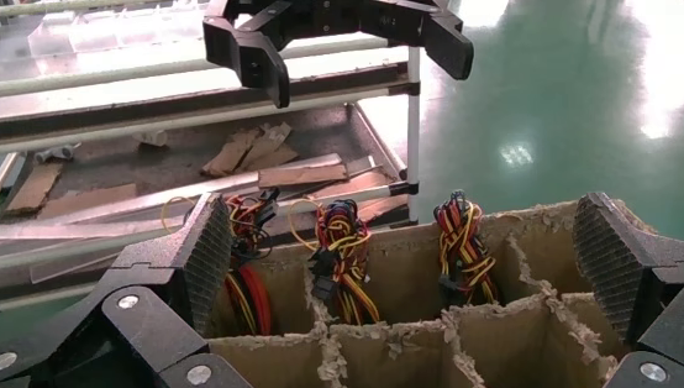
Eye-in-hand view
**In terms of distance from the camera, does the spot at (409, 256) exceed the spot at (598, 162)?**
Nope.

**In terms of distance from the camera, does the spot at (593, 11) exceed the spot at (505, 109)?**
Yep.

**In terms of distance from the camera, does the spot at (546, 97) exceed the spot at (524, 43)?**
Nope.

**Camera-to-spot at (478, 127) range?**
Approximately 2.67m.

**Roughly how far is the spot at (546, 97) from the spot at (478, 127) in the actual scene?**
Approximately 0.58m.

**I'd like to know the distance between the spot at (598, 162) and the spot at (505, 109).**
Approximately 0.63m.

